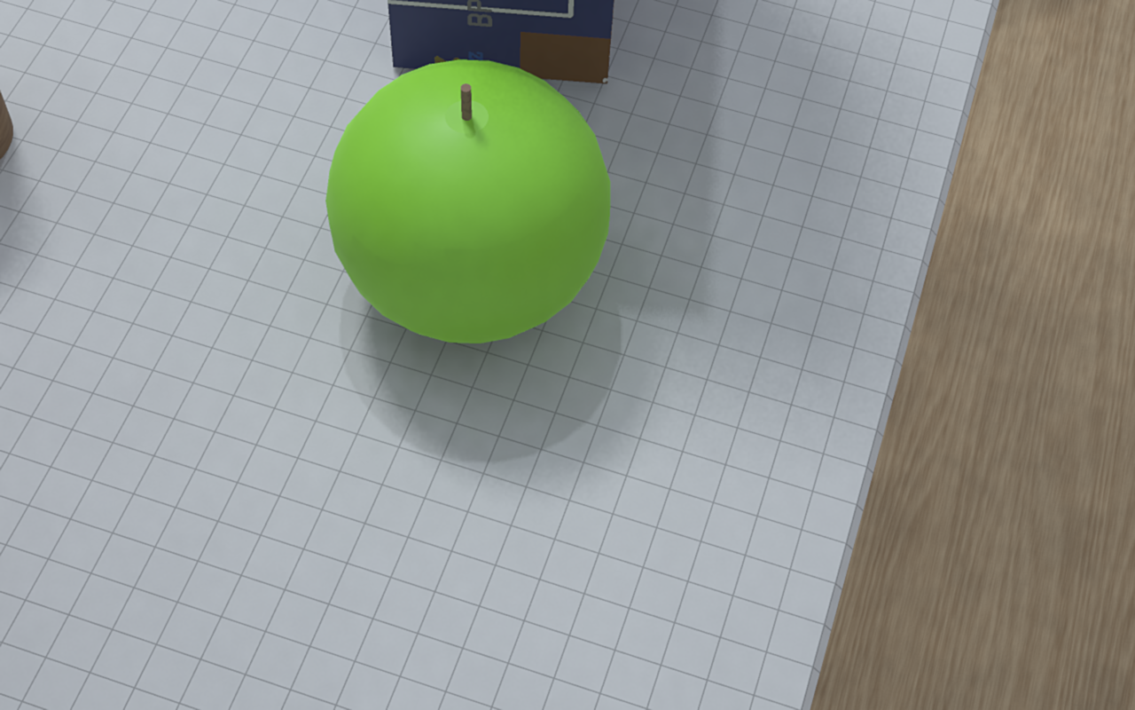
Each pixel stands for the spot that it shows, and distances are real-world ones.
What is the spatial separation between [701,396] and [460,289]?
0.075 meters

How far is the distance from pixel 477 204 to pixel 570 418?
6.8cm

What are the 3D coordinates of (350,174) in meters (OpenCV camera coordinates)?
(-0.052, -0.043, 0.398)

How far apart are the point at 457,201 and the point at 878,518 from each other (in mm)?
894

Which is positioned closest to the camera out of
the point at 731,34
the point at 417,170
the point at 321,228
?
the point at 417,170

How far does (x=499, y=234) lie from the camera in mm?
388

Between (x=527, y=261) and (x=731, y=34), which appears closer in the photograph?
(x=527, y=261)

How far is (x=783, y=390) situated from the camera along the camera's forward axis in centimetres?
43.2

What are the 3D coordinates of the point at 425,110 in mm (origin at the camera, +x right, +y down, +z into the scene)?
(-34, -58, 395)

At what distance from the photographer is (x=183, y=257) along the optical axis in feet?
1.473

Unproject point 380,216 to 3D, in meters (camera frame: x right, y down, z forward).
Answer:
(-0.044, -0.032, 0.391)

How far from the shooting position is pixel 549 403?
0.428m

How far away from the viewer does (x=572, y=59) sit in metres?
0.478

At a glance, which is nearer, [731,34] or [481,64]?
[481,64]

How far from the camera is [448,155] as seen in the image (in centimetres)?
38.8

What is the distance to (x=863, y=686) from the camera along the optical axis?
45.63 inches

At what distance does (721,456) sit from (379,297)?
0.309ft

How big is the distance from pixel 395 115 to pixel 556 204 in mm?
44

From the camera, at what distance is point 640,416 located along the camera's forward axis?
42.7cm

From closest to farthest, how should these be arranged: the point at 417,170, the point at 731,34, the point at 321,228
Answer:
the point at 417,170 → the point at 321,228 → the point at 731,34

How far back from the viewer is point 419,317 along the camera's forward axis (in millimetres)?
404

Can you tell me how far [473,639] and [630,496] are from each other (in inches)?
2.11

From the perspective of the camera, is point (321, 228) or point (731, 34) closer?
point (321, 228)
